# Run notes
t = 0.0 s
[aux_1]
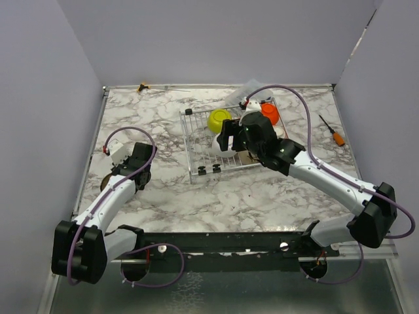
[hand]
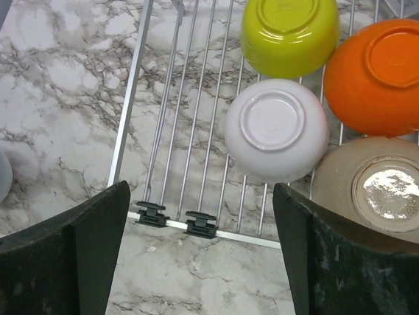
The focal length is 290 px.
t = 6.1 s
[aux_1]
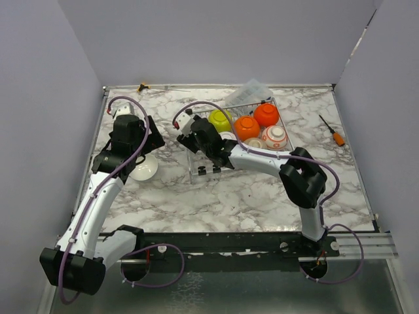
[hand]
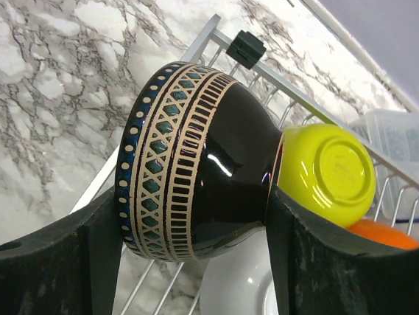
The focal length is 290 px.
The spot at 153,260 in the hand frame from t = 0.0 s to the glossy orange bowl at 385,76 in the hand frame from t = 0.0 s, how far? The distance separating the spot at 153,260 in the hand frame from t = 0.0 s and the glossy orange bowl at 385,76 in the hand frame from t = 0.0 s is roughly 13.2 in.
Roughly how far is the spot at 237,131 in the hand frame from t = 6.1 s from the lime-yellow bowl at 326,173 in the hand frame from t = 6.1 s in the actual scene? A string stretched from the spot at 237,131 in the hand frame from t = 6.1 s to the lime-yellow bowl at 326,173 in the hand frame from t = 6.1 s would measure 5.7 in.
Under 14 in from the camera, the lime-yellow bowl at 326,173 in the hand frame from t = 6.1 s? Yes
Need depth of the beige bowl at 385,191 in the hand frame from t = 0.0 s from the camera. The estimated depth of the beige bowl at 385,191 in the hand frame from t = 0.0 s from the camera is 8.8 in.
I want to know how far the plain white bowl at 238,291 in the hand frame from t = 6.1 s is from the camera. The distance between the lens and the plain white bowl at 238,291 in the hand frame from t = 6.1 s is 8.0 in.
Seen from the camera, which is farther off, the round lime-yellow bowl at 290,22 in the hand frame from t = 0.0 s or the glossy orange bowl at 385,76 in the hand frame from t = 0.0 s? Ranking the round lime-yellow bowl at 290,22 in the hand frame from t = 0.0 s and the glossy orange bowl at 385,76 in the hand frame from t = 0.0 s by depth, the farther comes out as the round lime-yellow bowl.
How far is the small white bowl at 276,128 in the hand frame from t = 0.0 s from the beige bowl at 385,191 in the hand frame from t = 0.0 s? Measured in 3D, the distance from the small white bowl at 276,128 in the hand frame from t = 0.0 s to the beige bowl at 385,191 in the hand frame from t = 0.0 s is 4.0 in.
